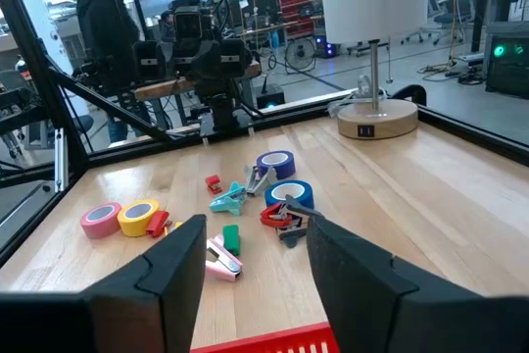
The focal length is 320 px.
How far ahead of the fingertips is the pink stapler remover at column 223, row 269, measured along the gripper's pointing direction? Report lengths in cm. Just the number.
17.7
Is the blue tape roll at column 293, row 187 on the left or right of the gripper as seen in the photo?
right
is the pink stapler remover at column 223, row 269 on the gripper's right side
Nope.
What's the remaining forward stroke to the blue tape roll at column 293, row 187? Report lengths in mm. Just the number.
280
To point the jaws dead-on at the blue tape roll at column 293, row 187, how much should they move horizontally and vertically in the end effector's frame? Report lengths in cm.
7.0 right and 10.2 down
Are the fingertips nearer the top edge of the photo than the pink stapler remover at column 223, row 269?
Yep.
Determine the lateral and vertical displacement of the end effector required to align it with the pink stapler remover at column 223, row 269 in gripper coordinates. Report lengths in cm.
1.7 left and 14.9 down
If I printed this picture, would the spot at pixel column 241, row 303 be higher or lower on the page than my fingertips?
Lower.
